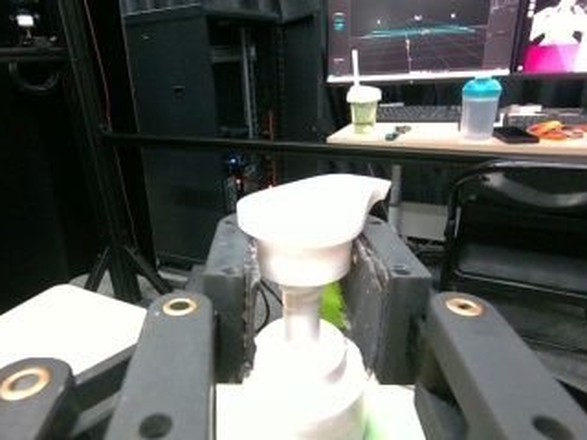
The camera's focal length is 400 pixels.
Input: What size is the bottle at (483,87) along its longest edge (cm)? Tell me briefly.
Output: The true length of the bottle at (483,87), not its pixel size, is 15.4 cm.
